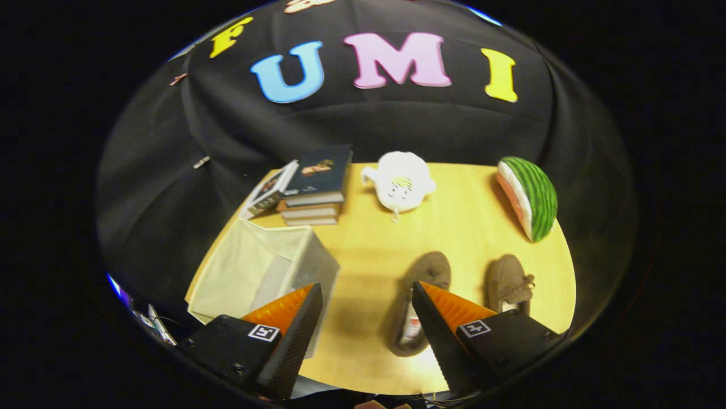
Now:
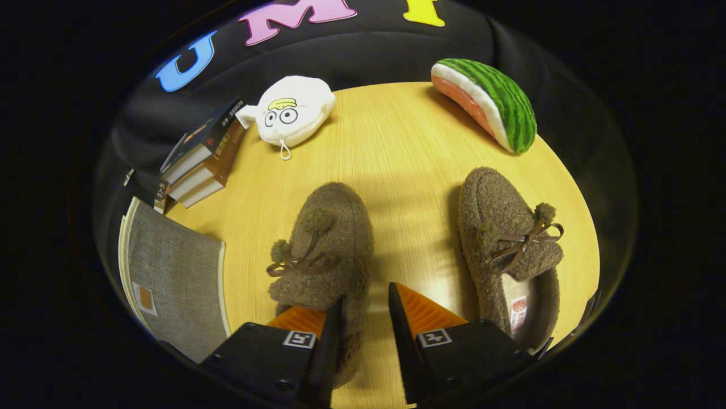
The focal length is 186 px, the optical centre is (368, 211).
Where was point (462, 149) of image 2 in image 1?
[502, 237]
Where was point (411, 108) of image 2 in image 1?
[477, 195]
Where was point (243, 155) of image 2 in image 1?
[352, 201]
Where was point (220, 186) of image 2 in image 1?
[334, 222]
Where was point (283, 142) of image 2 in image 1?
[397, 209]
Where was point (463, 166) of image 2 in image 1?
[500, 249]
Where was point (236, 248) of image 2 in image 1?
[350, 272]
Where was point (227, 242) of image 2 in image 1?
[342, 265]
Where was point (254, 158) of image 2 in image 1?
[363, 208]
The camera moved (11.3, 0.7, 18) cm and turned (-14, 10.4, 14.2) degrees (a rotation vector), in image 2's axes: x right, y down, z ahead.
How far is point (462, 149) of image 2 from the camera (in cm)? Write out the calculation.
Same point in image 1: (502, 237)
Lens distortion: too large to triangulate
Depth by eye ≈ 24.5 cm
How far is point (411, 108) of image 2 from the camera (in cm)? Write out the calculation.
Same point in image 1: (477, 195)
Lens distortion: too large to triangulate
Depth by eye ≈ 32.3 cm
